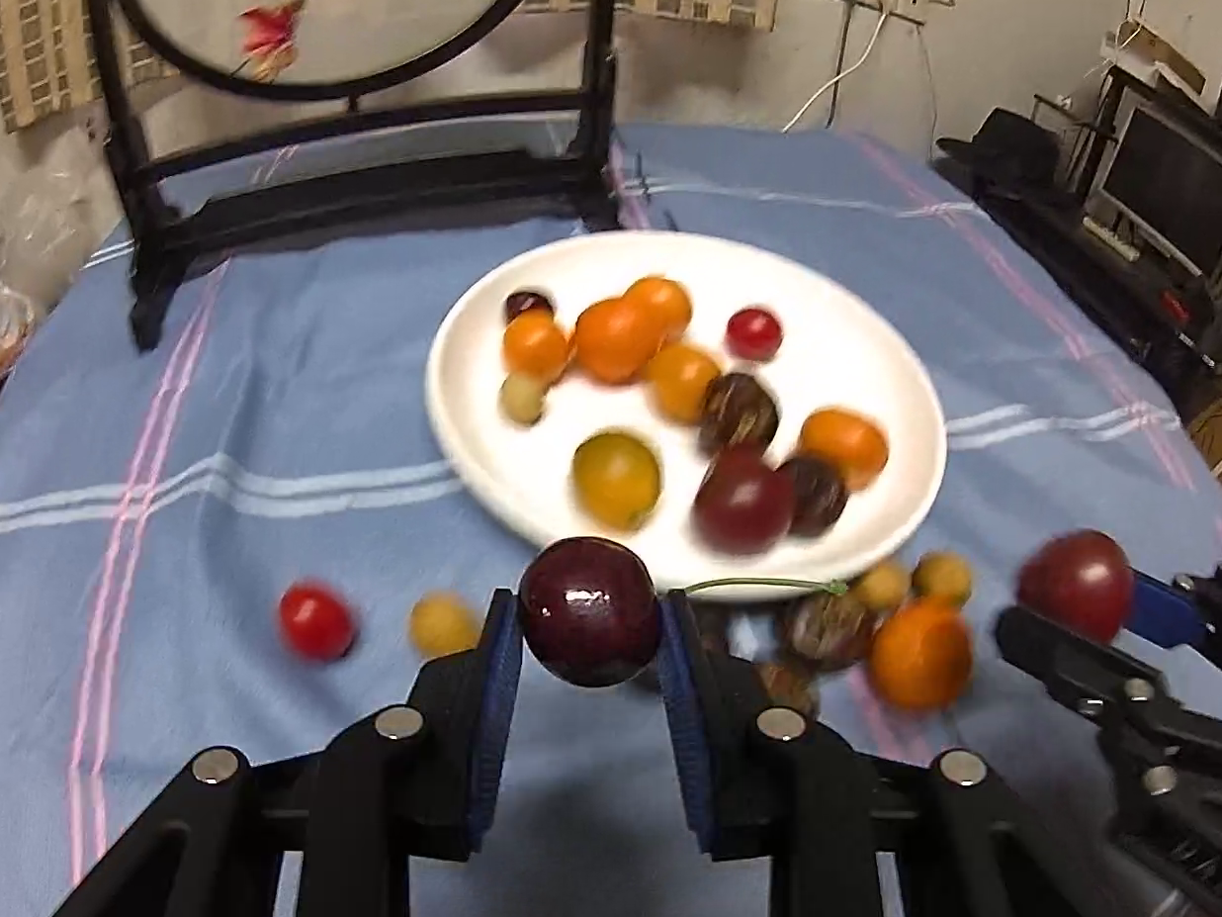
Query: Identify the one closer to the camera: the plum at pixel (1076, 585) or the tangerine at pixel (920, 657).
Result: plum
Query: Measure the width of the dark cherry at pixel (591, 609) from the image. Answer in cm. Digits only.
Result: 2.6
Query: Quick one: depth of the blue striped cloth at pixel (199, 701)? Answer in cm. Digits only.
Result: 18.5
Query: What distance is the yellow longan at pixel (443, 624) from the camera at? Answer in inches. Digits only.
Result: 8.1
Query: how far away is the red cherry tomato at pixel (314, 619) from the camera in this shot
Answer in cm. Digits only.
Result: 19.7
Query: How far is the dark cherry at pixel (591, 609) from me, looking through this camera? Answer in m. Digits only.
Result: 0.108
